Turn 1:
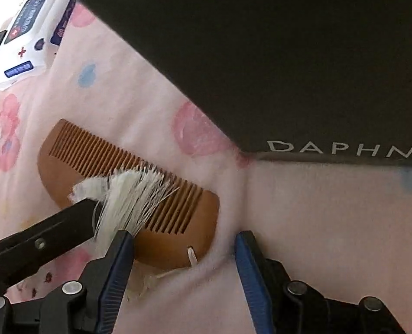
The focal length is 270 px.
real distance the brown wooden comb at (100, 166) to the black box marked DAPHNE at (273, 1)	0.12 m
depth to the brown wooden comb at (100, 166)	0.13 m
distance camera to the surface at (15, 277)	0.08 m
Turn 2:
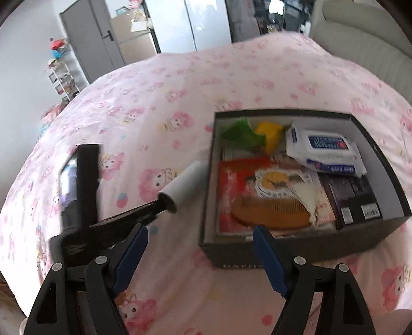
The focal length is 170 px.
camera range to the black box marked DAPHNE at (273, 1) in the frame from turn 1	0.04 m
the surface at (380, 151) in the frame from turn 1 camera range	0.08 m
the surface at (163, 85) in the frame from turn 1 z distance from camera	0.13 m
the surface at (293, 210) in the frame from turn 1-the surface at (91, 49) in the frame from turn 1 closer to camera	the surface at (293, 210) in the frame from turn 1
